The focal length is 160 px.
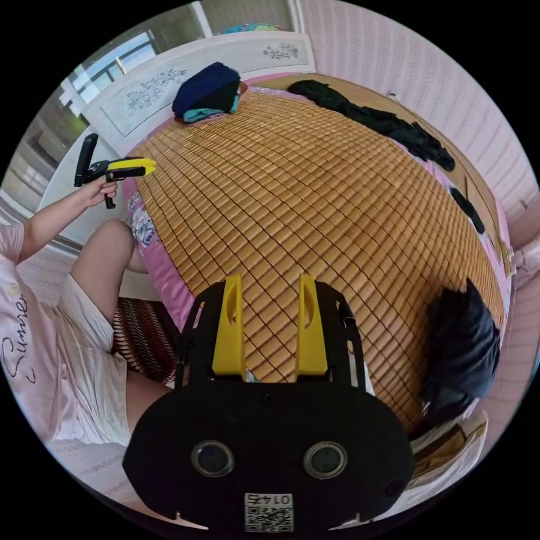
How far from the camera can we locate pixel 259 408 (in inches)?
1.61

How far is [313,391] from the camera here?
45 millimetres
